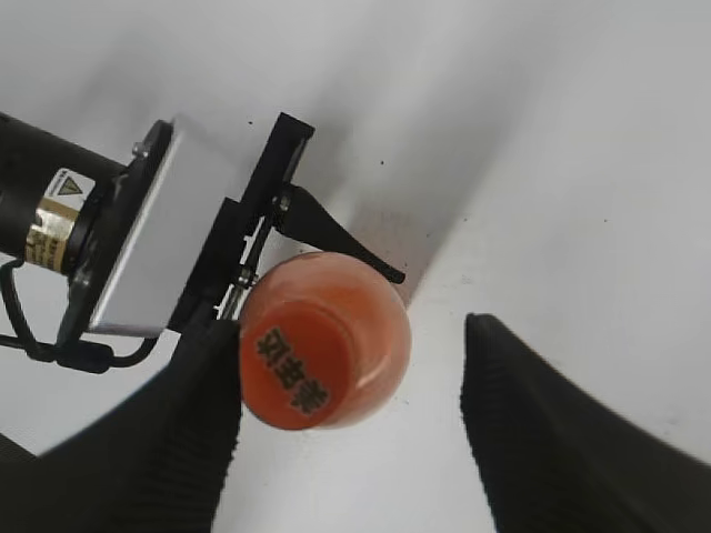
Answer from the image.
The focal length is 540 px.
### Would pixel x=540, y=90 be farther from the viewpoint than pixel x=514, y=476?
Yep

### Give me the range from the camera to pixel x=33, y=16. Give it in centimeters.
39.8 centimeters

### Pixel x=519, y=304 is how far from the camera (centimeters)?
36.2 centimeters

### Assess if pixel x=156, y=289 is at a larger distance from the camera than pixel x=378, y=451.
Nope

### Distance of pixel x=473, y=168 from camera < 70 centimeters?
Yep

